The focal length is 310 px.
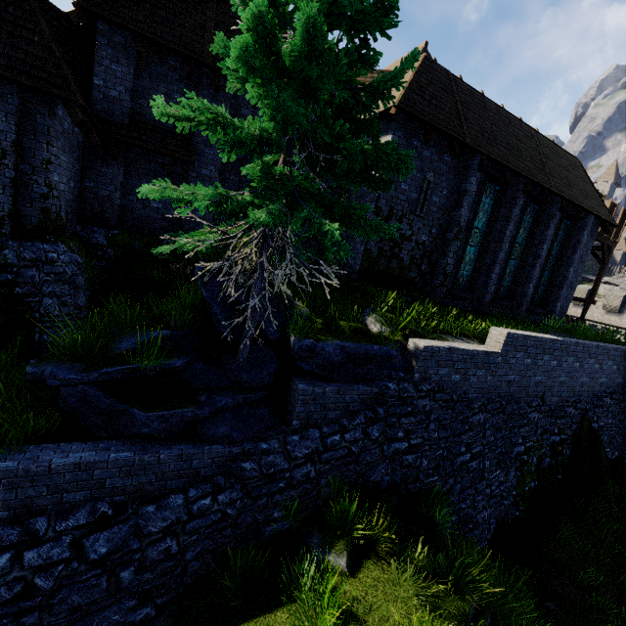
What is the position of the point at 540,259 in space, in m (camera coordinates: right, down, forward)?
(11.11, -2.61, 15.30)

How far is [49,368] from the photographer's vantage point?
503cm

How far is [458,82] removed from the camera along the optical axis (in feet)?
42.0

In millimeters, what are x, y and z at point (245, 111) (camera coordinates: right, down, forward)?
(-2459, -7270, 11320)

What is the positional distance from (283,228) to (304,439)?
14.2 ft

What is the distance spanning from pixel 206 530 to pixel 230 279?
4834 mm

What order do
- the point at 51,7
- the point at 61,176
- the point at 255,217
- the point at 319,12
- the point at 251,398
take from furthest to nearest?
the point at 51,7
the point at 61,176
the point at 251,398
the point at 319,12
the point at 255,217

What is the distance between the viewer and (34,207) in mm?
7344

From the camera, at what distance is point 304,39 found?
13.2ft

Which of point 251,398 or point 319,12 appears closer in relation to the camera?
point 319,12

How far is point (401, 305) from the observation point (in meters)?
10.3

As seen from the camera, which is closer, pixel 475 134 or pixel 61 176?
pixel 61 176

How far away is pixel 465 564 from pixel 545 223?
15.4 meters

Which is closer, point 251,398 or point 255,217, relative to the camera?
point 255,217

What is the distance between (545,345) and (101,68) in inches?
624

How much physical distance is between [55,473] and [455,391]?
8.63 meters

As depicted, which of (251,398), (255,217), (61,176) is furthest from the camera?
(61,176)

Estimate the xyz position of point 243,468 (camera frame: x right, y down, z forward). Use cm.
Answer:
(-135, 300, 605)

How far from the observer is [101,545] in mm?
4949

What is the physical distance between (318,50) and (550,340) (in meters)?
10.3

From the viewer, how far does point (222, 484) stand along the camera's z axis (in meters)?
5.99

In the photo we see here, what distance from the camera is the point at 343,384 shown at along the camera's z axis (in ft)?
22.7

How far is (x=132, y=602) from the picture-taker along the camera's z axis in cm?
529
